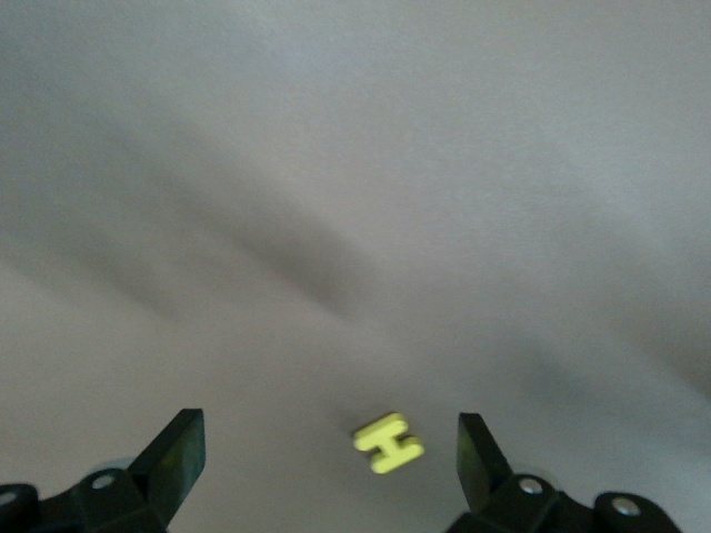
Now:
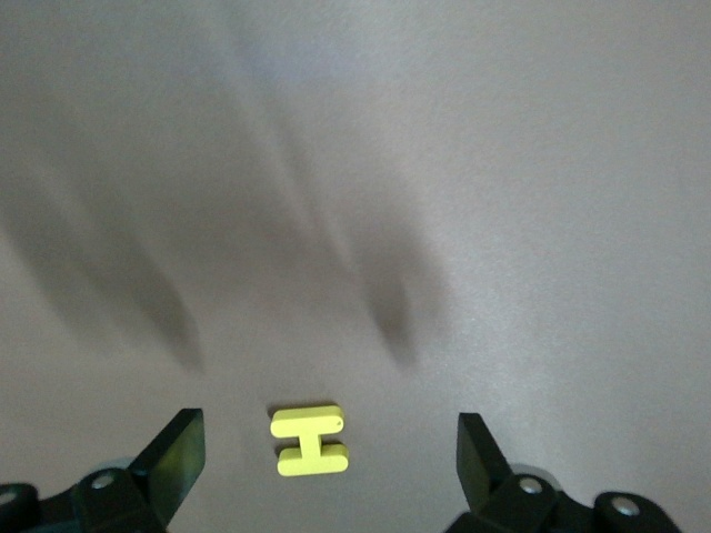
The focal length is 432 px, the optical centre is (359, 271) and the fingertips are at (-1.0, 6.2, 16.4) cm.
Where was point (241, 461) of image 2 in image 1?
[341, 469]
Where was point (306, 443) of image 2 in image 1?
[384, 446]
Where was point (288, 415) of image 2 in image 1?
[363, 433]
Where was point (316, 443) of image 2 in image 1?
[392, 443]
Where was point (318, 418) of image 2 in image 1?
[385, 426]
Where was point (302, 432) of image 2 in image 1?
[378, 440]
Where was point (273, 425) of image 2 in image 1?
[355, 443]
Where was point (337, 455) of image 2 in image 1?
[411, 445]
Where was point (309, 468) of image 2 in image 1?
[395, 461]
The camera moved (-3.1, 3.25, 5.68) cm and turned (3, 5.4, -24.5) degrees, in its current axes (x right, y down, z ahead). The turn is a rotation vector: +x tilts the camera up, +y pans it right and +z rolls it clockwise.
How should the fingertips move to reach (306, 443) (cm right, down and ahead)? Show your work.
Same point in image 1: (384, 446)
Lens distortion: small
Without the rotation = (384, 446) rotated by (-3, -5.4, 24.5) degrees = (263, 459)
Disparity in x = 263 − 306 = -43 px
Pixels from centre = 263 − 359 = -96 px
Depth = (focal length × move right − pixels from centre × move ahead) ÷ disparity = (432 × (-3.1) − (-96) × 5.68) ÷ (-43) = (-1339.2 − (-545.28)) ÷ (-43) = -793.92 ÷ (-43) = 18.5 cm
Right of the camera = (x − centre x) × depth ÷ focal length = (306 − 359) × 18.5 ÷ 432 = -2.3 cm
Down from the camera = (y − centre y) × depth ÷ focal length = (443 − 271) × 18.5 ÷ 432 = 7.4 cm
Offset = (right, down, depth) − fingertips = (-2.3, 7.4, 18.5) − (-1.0, 6.2, 16.4) = (-1.3, 1.2, 2.1) cm
Between the fingers? no
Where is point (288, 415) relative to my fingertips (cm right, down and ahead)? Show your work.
Same point in image 1: (363, 433)
Lens distortion: small
Without the rotation = (363, 433) rotated by (-3, -5.4, 24.5) degrees = (248, 438)
Disparity in x = 248 − 288 = -40 px
Pixels from centre = 248 − 359 = -111 px
Depth = (focal length × move right − pixels from centre × move ahead) ÷ disparity = (432 × (-3.1) − (-111) × 5.68) ÷ (-40) = (-1339.2 − (-630.48)) ÷ (-40) = -708.72 ÷ (-40) = 17.7 cm
Right of the camera = (x − centre x) × depth ÷ focal length = (288 − 359) × 17.7 ÷ 432 = -2.9 cm
Down from the camera = (y − centre y) × depth ÷ focal length = (415 − 271) × 17.7 ÷ 432 = 5.9 cm
Offset = (right, down, depth) − fingertips = (-2.9, 5.9, 17.7) − (-1.0, 6.2, 16.4) = (-1.9, -0.3, 1.3) cm
Between the fingers? maybe
